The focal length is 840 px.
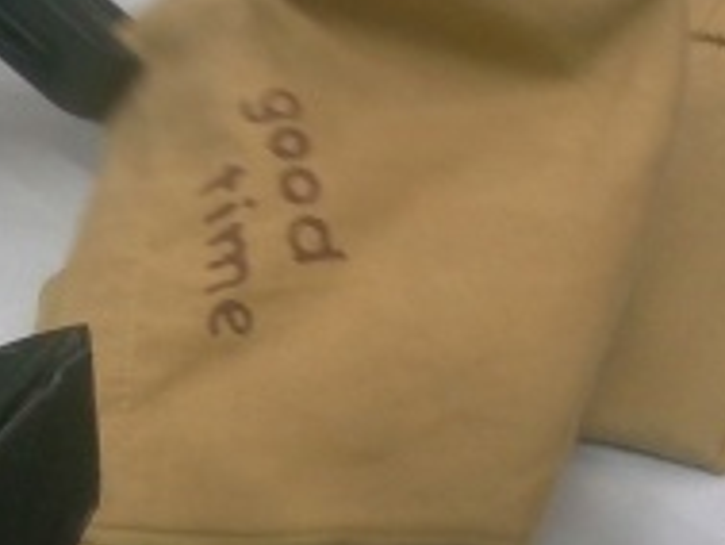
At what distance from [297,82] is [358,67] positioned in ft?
0.049

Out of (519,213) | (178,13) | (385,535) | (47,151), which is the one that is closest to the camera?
(385,535)

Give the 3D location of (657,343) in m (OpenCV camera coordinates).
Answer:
(0.074, 0.018, 0.211)

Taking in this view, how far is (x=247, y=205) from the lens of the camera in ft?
0.588

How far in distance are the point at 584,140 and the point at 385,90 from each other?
1.79 inches

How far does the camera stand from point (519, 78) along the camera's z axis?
19.0 centimetres

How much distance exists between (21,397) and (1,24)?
158mm

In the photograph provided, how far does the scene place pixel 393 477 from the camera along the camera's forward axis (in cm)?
14.9

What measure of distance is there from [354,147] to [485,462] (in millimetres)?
75

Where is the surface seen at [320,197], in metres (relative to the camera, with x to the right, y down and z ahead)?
(-0.009, -0.016, 0.179)

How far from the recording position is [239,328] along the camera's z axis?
168mm

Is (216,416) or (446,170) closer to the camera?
(216,416)

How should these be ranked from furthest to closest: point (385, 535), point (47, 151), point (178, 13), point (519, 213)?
1. point (47, 151)
2. point (178, 13)
3. point (519, 213)
4. point (385, 535)

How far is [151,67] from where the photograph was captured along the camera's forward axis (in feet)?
0.673

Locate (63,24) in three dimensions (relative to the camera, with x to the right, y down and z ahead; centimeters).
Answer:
(-7.2, -5.9, 20.1)

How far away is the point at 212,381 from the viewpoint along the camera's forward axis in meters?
0.161

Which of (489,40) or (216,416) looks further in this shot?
(489,40)

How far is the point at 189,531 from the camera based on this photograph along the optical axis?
0.146 meters

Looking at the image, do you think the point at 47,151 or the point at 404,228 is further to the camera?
the point at 47,151

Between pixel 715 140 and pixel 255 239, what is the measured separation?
0.527ft

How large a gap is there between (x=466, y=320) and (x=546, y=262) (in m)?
0.020

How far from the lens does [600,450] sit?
194mm

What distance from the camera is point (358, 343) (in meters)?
0.162
